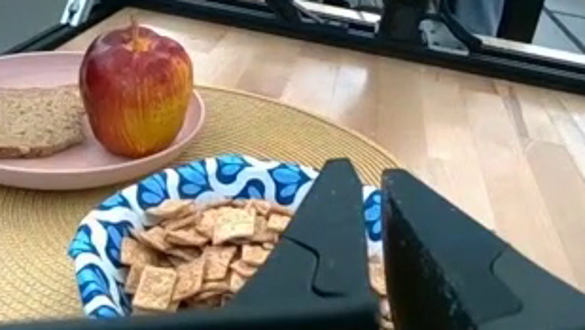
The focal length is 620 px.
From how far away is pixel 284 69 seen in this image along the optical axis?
2.215 feet

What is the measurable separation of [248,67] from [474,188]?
0.933 ft

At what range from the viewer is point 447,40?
2.610ft

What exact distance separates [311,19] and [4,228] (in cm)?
50.8

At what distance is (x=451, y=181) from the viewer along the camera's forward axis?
0.507 meters

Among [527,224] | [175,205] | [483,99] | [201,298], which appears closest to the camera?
[201,298]

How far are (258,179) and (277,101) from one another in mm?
177

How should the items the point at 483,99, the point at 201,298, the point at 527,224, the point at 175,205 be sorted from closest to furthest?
the point at 201,298 < the point at 175,205 < the point at 527,224 < the point at 483,99

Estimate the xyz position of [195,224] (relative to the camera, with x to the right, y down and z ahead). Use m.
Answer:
(-0.052, 0.031, 0.343)

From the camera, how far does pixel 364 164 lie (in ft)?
1.651

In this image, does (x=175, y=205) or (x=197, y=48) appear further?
(x=197, y=48)

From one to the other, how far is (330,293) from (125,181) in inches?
14.71

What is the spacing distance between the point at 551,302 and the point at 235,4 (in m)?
0.783

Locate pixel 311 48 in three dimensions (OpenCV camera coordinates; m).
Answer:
(0.024, -0.146, 0.757)

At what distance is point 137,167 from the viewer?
0.418m

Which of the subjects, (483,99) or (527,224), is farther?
(483,99)

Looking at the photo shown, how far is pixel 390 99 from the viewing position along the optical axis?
0.647 meters

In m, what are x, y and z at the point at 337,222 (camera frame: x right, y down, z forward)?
(0.006, 0.008, 0.084)

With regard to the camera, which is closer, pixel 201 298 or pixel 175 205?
pixel 201 298

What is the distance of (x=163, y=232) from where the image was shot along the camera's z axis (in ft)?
1.135

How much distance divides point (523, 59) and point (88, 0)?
561 mm

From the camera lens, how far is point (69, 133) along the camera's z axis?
0.436m

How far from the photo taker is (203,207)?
36.2 centimetres
